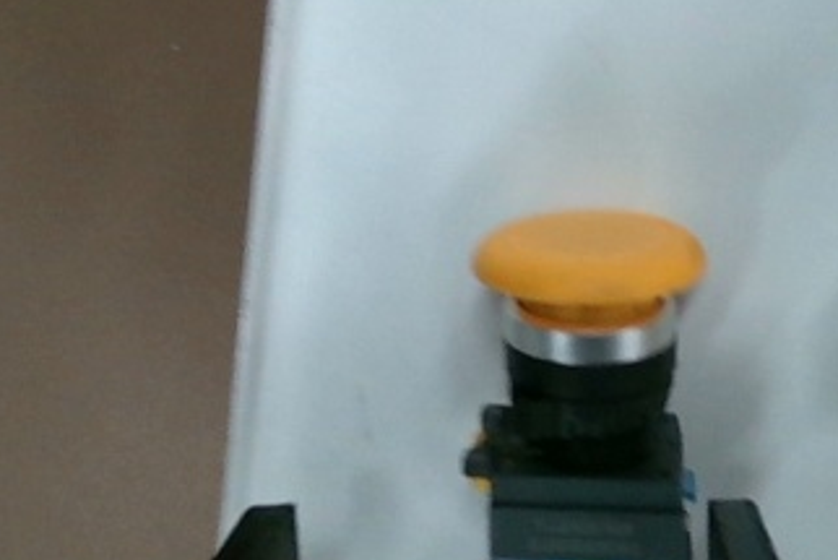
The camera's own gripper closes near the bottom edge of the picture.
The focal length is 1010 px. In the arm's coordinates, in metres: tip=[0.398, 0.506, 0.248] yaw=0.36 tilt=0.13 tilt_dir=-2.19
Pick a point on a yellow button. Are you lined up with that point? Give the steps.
Yellow button: at (581, 277)
Spot straight below the gripper: (561, 341)
Offset right in the picture ≈ 0.005 m
Offset up in the picture ≈ 0.015 m
Picture right, in the arm's axes = (cos(yaw), sin(yaw)) = (cos(0.36), sin(0.36)) = (0.936, 0.352)
Picture up, in the arm's axes = (-sin(yaw), cos(yaw)) = (-0.352, 0.936)
Move = offset right · picture right + offset up · picture up = 0.005 · (0.936, 0.352) + 0.015 · (-0.352, 0.936) = (-0.001, 0.016) m
New position = tip + move = (0.398, 0.506) + (-0.001, 0.016) = (0.397, 0.522) m
Distance to move = √((-0.001)² + 0.016²) = 0.016 m
Lined up (within 0.02 m)? 0.016 < 0.02, so yes
